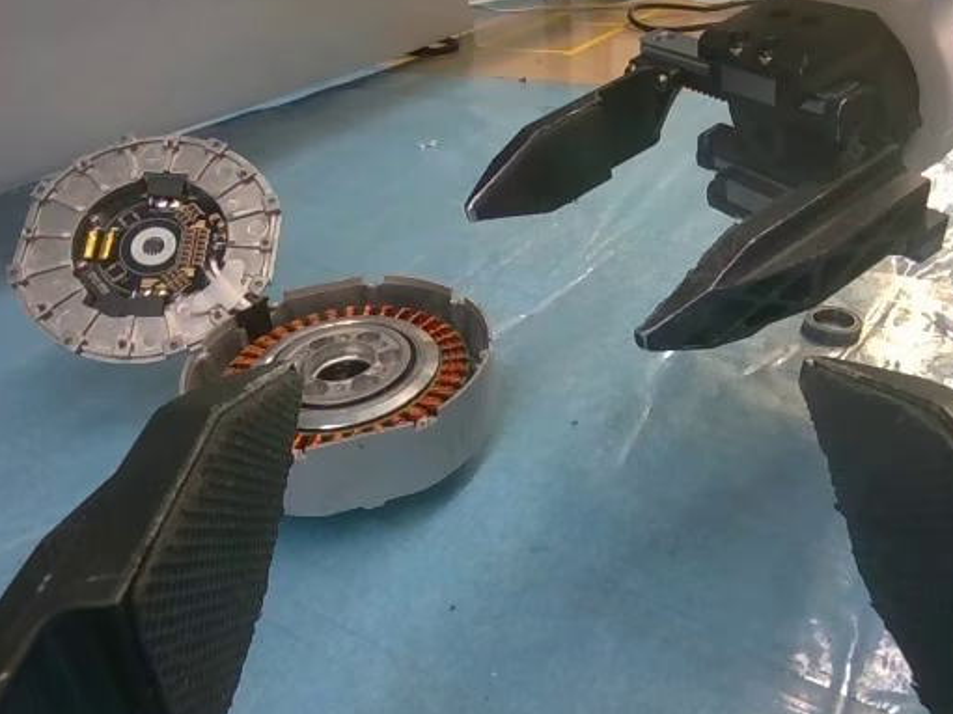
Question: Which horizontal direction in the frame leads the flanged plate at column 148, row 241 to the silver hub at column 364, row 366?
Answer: right

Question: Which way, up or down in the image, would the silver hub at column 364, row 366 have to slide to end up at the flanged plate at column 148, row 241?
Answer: up

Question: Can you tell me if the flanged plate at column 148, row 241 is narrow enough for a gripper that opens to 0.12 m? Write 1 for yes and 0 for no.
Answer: 1

